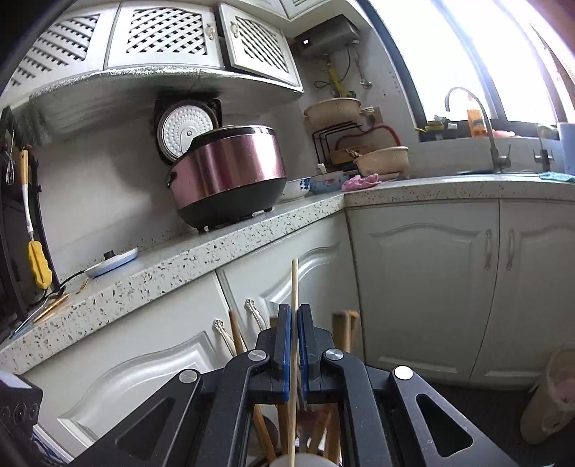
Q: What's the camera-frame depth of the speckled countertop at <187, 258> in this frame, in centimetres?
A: approx. 28.1 cm
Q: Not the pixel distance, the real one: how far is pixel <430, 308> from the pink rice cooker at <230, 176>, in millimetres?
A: approx. 656 mm
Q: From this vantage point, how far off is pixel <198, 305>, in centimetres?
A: approx. 31.4 cm
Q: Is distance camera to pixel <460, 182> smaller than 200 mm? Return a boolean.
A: false
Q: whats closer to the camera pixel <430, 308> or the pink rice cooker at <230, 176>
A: the pink rice cooker at <230, 176>
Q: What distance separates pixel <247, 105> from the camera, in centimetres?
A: approx. 77.1 cm
